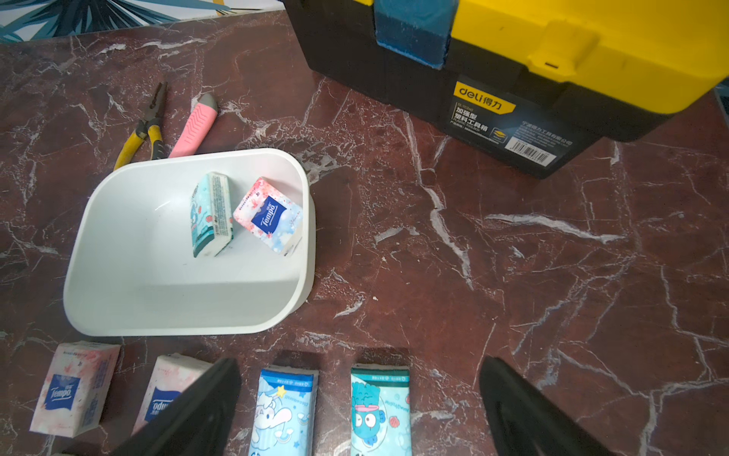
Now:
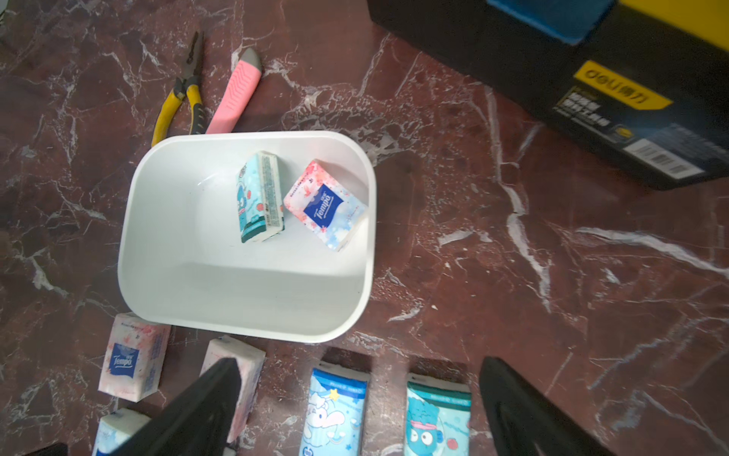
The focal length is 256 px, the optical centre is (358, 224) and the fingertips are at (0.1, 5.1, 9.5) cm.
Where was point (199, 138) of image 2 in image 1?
[154, 163]
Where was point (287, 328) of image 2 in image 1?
[231, 324]
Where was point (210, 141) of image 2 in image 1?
[165, 165]
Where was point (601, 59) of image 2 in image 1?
[464, 79]
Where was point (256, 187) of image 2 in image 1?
[206, 202]
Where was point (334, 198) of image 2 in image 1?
[278, 207]
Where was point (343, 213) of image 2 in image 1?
[286, 219]
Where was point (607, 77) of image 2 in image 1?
[472, 92]
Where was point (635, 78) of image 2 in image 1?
[488, 91]
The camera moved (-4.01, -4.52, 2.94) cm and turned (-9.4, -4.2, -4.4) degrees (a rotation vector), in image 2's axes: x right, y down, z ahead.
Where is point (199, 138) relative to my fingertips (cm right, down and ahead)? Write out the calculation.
Match in image 1: (154, 163)
Lens distortion: small
Without the rotation = (154, 163) rotated by (9.4, 4.2, 4.4) degrees = (179, 106)
Disparity in y = 106 - 138 = -32 px
Pixels from centre = 106 - 224 = -118 px
Depth = (focal length × move down - pixels from centre × move ahead) / disparity = (256 × (-4.52) - (-118) × 2.94) / (-32) = (-1157.12 - (-346.92)) / (-32) = -810.2 / (-32) = 25.3 cm
Right of the camera ≈ -15.7 cm
Down from the camera ≈ -7.9 cm
Offset = (right, down, depth) - fingertips = (-15.7, -7.9, 25.3) - (0.1, 5.1, 9.5) = (-15.8, -13.0, 15.8) cm
Between the fingers? no
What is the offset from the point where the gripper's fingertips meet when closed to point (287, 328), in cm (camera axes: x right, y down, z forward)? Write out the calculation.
Match in image 1: (231, 324)
Lens distortion: small
Without the rotation = (231, 324) rotated by (9.4, 4.2, 4.4) degrees = (253, 267)
Disparity in y = 267 - 328 = -61 px
Pixels from centre = 267 - 224 = 43 px
Depth = (focal length × move down - pixels from centre × move ahead) / disparity = (256 × (-4.52) - 43 × 2.94) / (-61) = (-1157.12 - 126.42) / (-61) = -1283.54 / (-61) = 21.0 cm
Right of the camera ≈ -5.8 cm
Down from the camera ≈ 8.0 cm
Offset = (right, down, depth) - fingertips = (-5.8, 8.0, 21.0) - (0.1, 5.1, 9.5) = (-5.9, 2.9, 11.5) cm
Between the fingers? no
